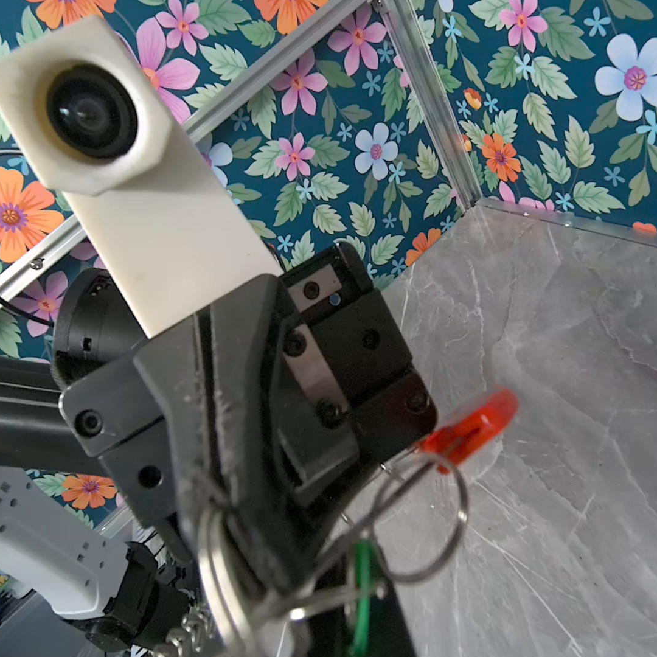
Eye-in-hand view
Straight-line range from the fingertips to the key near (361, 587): 17mm.
